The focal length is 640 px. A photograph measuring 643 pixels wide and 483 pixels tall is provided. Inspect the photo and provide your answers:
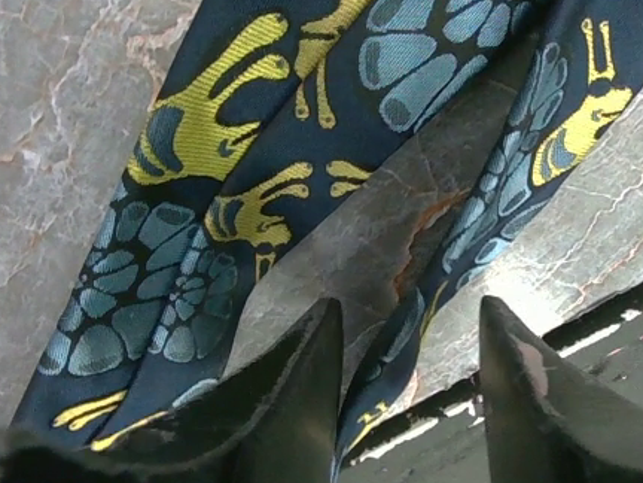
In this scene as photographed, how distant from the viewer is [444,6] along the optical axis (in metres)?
0.11

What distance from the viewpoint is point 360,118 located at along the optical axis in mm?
124

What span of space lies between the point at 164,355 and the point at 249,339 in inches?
0.85

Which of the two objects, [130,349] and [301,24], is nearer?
[301,24]

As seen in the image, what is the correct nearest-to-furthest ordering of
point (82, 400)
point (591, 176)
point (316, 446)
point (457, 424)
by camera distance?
point (316, 446)
point (591, 176)
point (82, 400)
point (457, 424)

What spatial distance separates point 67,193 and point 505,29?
0.315 feet

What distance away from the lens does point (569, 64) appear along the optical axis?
0.365 feet

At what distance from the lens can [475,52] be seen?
0.377 ft

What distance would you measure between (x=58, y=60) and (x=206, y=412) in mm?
78

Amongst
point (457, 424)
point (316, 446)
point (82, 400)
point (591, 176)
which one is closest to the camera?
point (316, 446)

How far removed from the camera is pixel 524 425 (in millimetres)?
81

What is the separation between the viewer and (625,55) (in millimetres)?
111

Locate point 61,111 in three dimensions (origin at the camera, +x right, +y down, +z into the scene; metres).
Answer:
(-0.050, -0.026, 0.134)

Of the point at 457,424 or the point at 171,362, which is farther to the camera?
the point at 457,424

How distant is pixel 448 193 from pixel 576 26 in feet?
0.15

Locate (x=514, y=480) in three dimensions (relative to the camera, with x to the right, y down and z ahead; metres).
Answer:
(0.028, 0.035, 0.091)

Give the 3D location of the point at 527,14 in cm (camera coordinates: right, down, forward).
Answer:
(3.7, -4.1, 11.0)

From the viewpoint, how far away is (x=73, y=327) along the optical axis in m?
0.15

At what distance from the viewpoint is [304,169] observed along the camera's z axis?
131 mm

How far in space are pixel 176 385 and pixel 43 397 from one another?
2.8cm

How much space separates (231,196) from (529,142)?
6.1cm

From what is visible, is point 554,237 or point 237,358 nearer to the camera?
point 554,237

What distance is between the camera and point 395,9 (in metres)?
0.11
